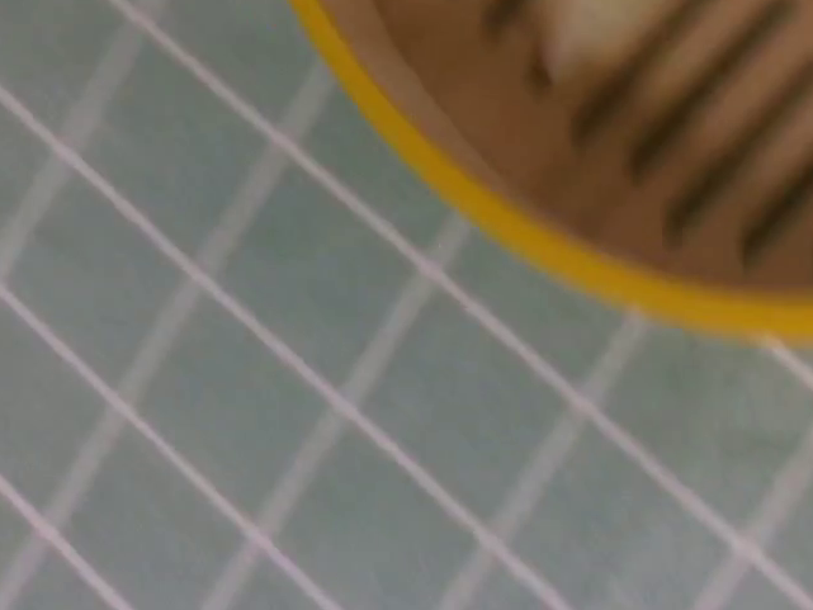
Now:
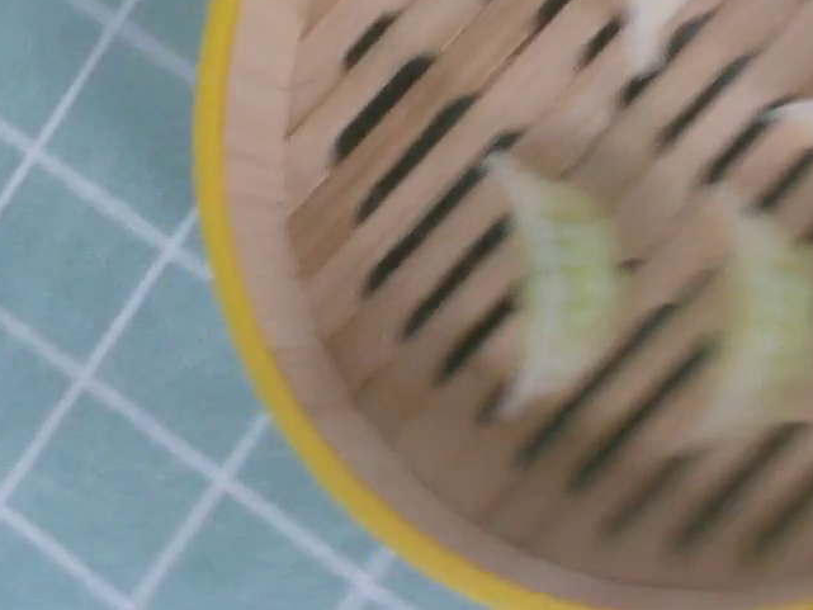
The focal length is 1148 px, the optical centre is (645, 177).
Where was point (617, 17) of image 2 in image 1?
out of view
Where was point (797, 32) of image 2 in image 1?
out of view
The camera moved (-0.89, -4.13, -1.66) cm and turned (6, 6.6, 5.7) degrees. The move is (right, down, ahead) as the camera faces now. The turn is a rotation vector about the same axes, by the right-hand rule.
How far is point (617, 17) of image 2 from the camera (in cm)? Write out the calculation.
In image 1: out of view, so can't triangulate
Depth ≈ 25.7 cm
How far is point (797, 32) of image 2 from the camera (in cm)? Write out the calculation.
In image 1: out of view, so can't triangulate
Depth ≈ 25.9 cm
